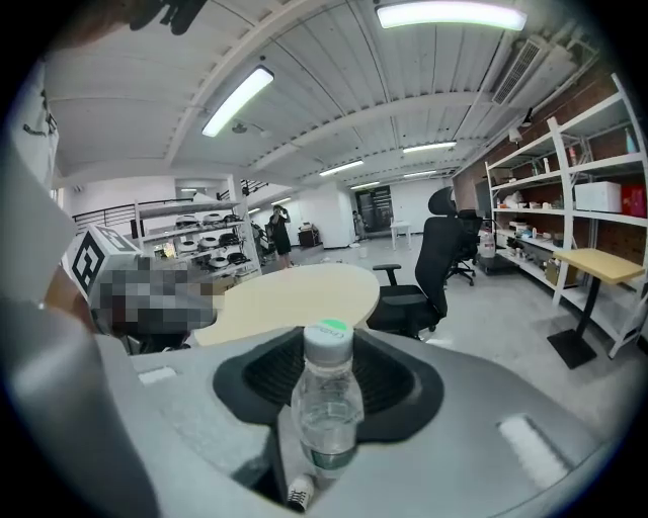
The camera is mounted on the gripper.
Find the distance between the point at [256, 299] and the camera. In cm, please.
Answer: about 70.9 centimeters
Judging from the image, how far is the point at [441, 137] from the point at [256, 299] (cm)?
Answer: about 458.0 centimeters
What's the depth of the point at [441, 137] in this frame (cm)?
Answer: about 251.6 centimeters
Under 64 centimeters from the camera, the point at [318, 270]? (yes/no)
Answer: no
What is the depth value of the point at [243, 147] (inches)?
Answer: about 89.0 inches
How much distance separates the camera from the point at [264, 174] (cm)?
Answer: about 352.9 centimeters
